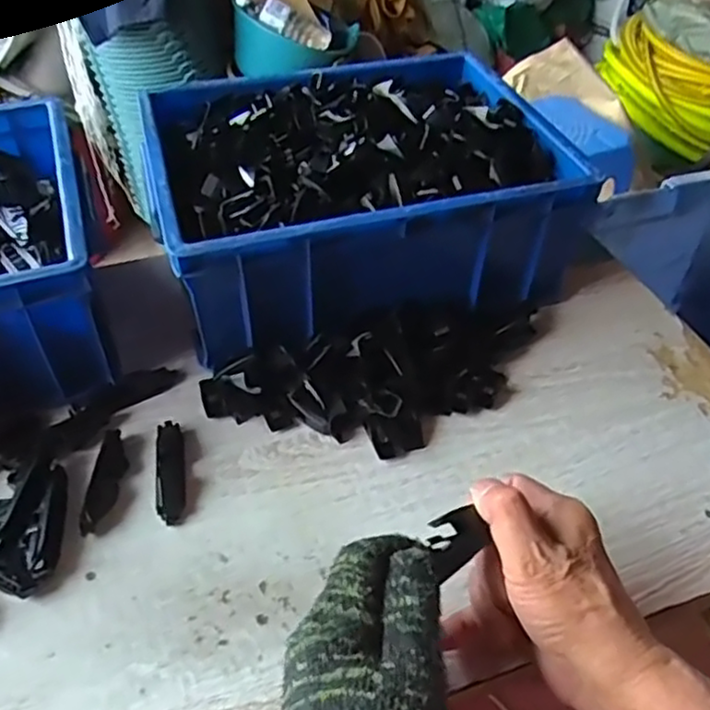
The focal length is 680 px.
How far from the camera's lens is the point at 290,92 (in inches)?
23.98

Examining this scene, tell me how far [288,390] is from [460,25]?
79.59 inches

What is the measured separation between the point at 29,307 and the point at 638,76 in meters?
1.857

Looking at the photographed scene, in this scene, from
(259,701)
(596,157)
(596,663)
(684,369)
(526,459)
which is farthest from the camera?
(596,157)

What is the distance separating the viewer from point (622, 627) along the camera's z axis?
1.058 ft

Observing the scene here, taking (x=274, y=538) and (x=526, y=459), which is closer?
(x=274, y=538)

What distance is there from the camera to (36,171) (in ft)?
2.019

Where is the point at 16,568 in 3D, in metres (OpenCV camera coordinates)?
(-0.210, 0.132, 0.418)

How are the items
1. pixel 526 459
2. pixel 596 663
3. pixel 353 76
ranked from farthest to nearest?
pixel 353 76 → pixel 526 459 → pixel 596 663

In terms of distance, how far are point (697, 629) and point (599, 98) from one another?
1339 mm

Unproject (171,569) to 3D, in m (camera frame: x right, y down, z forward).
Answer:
(-0.117, 0.137, 0.430)

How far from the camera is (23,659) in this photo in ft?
1.278

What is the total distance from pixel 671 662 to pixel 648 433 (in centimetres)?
22.4

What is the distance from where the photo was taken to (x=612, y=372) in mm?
557

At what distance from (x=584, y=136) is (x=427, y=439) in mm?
1197

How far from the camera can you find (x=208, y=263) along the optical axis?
474mm

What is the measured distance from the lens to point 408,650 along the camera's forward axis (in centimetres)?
30.6

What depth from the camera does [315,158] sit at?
1.851ft

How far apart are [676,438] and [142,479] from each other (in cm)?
39.2

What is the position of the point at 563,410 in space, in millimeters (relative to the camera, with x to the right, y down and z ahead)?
(162, 43, 525)

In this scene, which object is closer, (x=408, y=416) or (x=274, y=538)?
(x=274, y=538)

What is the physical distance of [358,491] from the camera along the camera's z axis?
0.470 m

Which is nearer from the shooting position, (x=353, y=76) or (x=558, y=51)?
(x=353, y=76)
